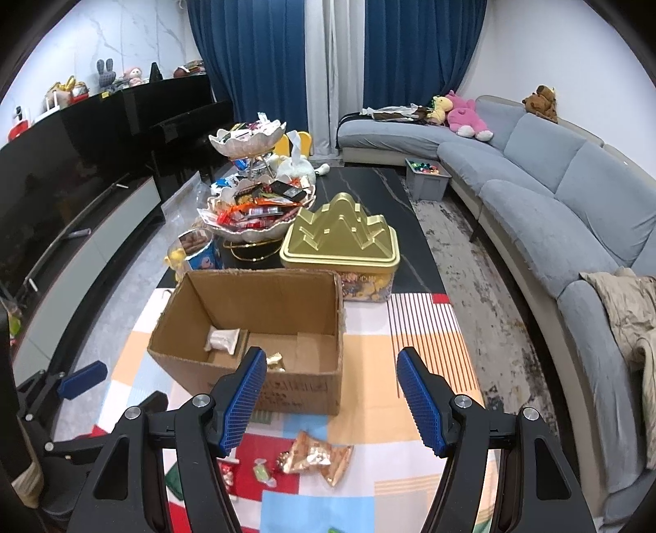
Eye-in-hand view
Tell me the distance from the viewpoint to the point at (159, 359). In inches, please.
9.4in

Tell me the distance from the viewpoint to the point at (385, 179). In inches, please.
35.7in

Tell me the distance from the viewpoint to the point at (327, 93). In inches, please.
76.5in

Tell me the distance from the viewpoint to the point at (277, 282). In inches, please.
13.5in

